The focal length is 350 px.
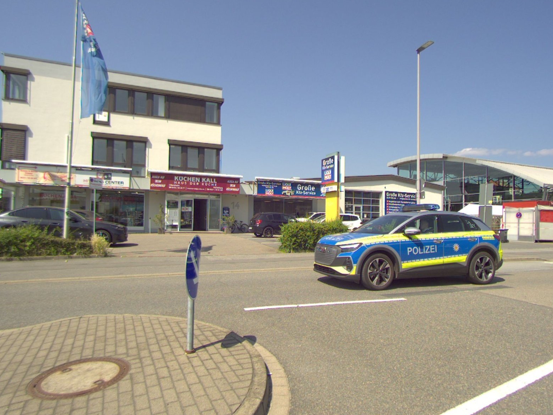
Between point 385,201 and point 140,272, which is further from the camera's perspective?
point 385,201

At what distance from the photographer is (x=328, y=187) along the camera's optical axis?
16.0m

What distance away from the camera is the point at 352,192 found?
37758mm

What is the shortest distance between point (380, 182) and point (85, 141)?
24.2 meters

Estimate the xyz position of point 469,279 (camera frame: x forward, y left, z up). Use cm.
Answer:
(816, -451, -163)

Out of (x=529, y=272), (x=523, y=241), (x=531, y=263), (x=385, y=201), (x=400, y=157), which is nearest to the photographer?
(x=529, y=272)

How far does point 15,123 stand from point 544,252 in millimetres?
30602

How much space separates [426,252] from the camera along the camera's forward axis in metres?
7.51

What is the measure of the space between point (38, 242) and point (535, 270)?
14.7 m

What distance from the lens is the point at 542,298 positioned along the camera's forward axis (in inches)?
250

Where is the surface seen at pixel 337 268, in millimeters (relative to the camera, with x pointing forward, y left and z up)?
(7141, -1257, -1205)

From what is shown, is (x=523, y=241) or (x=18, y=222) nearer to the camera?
(x=18, y=222)

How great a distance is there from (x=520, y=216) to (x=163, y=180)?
24843 mm

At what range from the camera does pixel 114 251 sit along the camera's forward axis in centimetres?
1260

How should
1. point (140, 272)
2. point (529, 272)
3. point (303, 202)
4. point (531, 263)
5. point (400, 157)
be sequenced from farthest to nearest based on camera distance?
point (400, 157), point (303, 202), point (531, 263), point (529, 272), point (140, 272)

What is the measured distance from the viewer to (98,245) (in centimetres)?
1093

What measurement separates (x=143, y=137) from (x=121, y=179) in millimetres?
4076

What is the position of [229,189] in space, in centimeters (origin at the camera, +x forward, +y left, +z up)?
(2439, 327, 117)

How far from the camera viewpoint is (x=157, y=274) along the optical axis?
28.7ft

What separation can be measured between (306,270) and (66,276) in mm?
6045

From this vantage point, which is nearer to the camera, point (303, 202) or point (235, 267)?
point (235, 267)

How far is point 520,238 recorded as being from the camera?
24.6 meters

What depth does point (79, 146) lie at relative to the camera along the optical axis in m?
23.3
